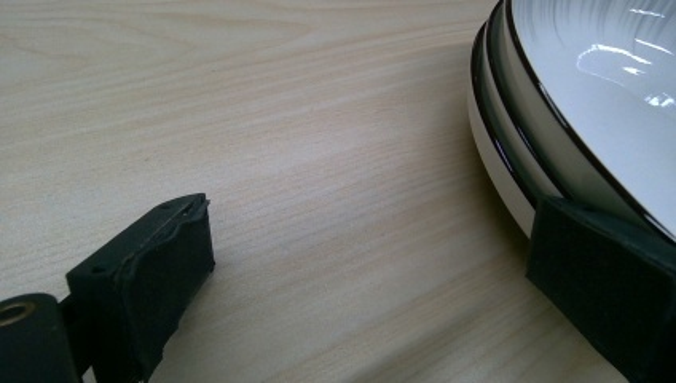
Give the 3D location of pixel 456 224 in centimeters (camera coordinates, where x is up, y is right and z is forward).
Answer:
(-1.2, 4.3, 12.6)

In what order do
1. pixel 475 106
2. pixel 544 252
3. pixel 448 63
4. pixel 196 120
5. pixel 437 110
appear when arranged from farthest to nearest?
1. pixel 448 63
2. pixel 437 110
3. pixel 196 120
4. pixel 475 106
5. pixel 544 252

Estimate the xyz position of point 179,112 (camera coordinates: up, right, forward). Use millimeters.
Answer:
(29, -58, 126)

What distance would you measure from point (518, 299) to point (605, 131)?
3.49 inches

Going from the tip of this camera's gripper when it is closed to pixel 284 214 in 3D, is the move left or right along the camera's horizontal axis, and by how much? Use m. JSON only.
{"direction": "left", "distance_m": 0.027}

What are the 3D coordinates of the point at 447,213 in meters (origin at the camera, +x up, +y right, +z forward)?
(-0.008, 0.040, 0.128)

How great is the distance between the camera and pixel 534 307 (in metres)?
0.115

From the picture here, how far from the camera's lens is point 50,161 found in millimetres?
106

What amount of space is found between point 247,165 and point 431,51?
0.119 m

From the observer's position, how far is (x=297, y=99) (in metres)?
0.142

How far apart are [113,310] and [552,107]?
100mm

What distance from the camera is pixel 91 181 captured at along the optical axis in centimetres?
10.6

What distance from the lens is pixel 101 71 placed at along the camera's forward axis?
12.8 centimetres

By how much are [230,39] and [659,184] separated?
18.5 cm

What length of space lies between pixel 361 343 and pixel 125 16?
16.0cm

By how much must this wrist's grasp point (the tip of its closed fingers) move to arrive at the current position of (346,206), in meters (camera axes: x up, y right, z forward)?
(0.002, -0.007, 0.007)

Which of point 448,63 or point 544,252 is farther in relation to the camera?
point 448,63

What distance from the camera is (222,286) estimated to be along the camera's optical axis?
98mm

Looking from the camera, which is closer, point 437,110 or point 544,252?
point 544,252

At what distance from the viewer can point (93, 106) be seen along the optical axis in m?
0.120

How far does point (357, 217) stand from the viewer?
119 millimetres

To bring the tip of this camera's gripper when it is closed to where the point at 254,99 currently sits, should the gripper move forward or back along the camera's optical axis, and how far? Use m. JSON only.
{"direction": "forward", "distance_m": 0.023}

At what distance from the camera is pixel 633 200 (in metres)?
0.073

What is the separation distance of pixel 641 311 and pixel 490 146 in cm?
6.0

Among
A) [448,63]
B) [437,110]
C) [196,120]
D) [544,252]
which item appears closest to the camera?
[544,252]

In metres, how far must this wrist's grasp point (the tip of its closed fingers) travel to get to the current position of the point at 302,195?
0.023
